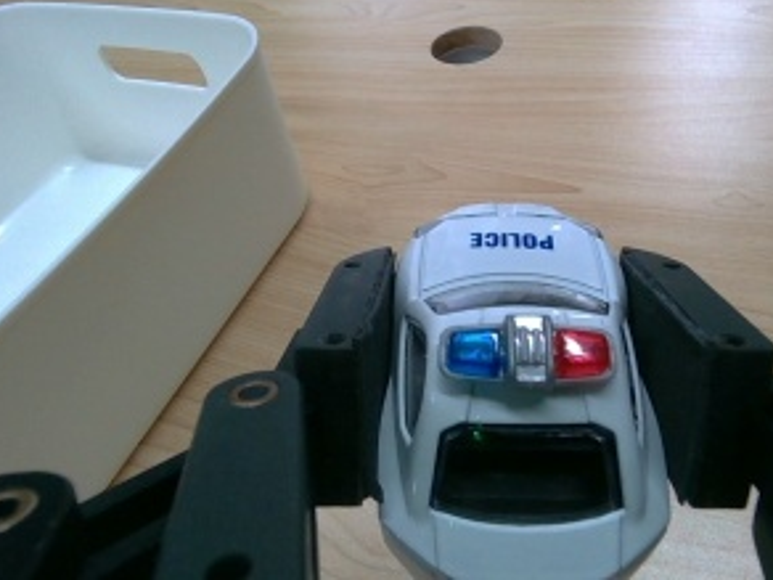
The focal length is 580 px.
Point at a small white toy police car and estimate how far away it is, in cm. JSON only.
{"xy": [522, 472], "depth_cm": 7.5}
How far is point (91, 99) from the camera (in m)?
0.33
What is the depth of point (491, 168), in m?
0.31
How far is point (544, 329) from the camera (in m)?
0.08
